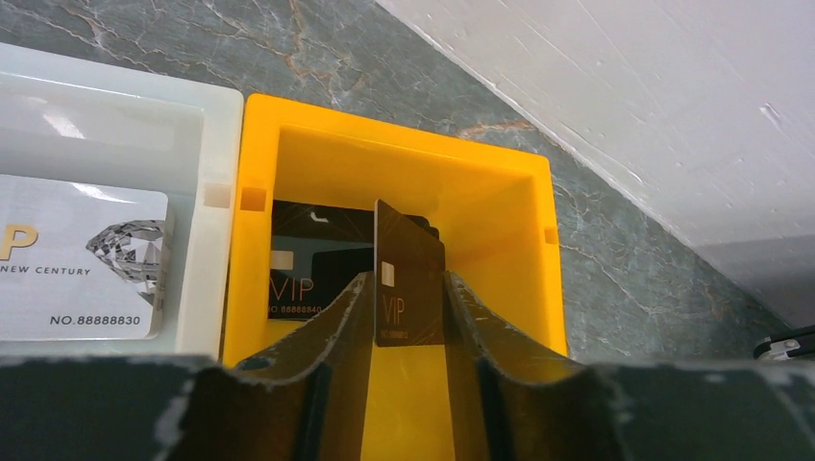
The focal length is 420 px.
Measuring sideways from the silver card at column 82, row 260, which edge of the frame, right or left, could a ruler reach only in the longest distance?
Options: right | left
=> right
In the camera's view, would moving the gripper a little to the left bring it sideways nearer to the silver card at column 82, row 260?
Options: no | yes
=> yes
